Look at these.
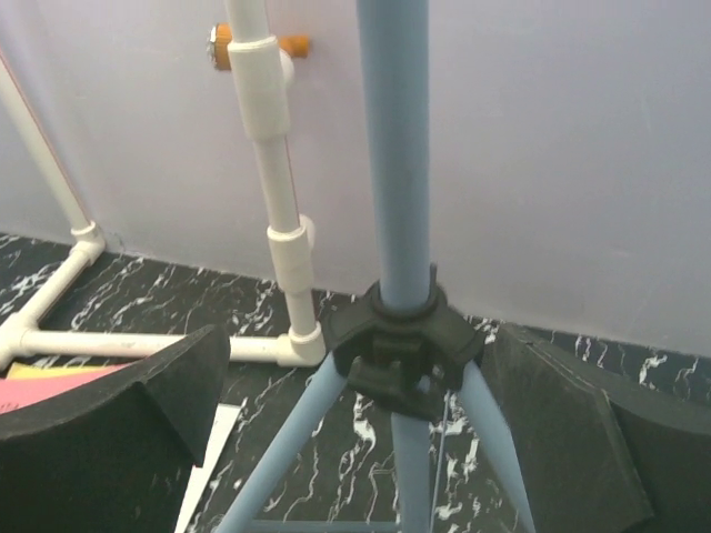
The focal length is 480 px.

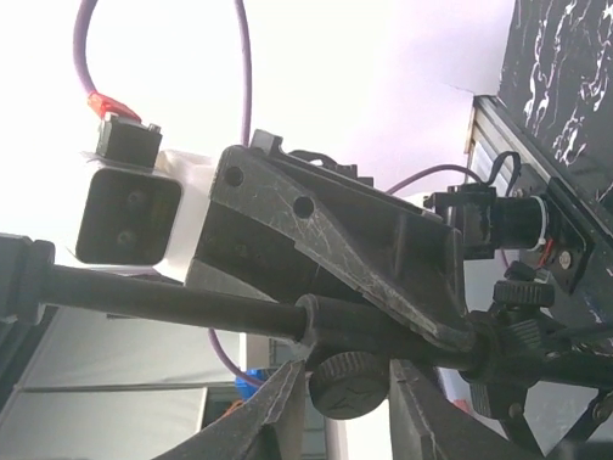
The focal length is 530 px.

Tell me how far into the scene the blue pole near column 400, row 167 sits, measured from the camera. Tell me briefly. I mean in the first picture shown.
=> It's about 147 mm away.
